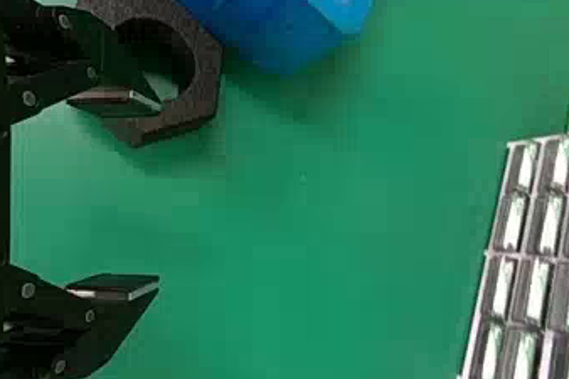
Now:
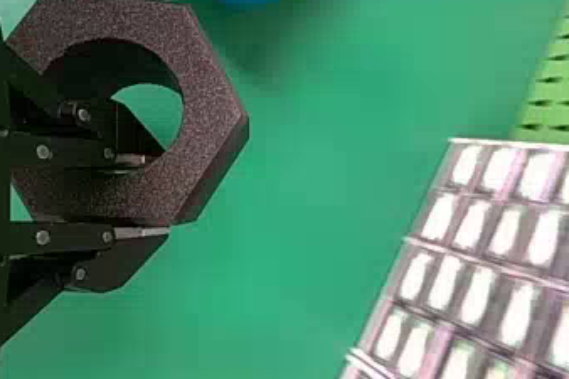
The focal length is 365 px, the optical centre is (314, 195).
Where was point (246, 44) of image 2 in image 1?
[298, 104]
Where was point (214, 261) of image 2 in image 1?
[305, 304]
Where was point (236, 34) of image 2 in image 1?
[288, 97]
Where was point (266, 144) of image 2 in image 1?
[331, 186]
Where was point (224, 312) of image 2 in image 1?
[322, 352]
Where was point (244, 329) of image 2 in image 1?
[344, 367]
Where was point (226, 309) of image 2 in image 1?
[323, 349]
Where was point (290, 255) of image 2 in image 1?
[373, 287]
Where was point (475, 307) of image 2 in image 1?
out of view
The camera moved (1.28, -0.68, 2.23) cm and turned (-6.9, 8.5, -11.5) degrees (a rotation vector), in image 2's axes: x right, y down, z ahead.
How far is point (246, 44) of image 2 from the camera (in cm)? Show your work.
Same point in image 1: (298, 104)
Lens distortion: small
With the camera's turn undone = (298, 104) rotated by (6.9, -8.5, 11.5) degrees = (266, 47)
Disparity in x = 266 − 246 = 20 px
Pixels from centre = 266 − 314 = -48 px
Depth = (focal length × move right − pixels from centre × move ahead) / disparity = (365 × 1.28 − (-48) × 2.23) / 20 = (467.2 − (-107.04)) / 20 = 574.24 / 20 = 28.7 cm
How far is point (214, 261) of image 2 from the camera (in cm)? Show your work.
Same point in image 1: (305, 304)
Lens distortion: small
With the camera's turn undone = (305, 304) rotated by (6.9, -8.5, 11.5) degrees = (234, 250)
Disparity in x = 234 − 214 = 20 px
Pixels from centre = 234 − 314 = -80 px
Depth = (focal length × move right − pixels from centre × move ahead) / disparity = (365 × 1.28 − (-80) × 2.23) / 20 = (467.2 − (-178.4)) / 20 = 645.6 / 20 = 32.3 cm
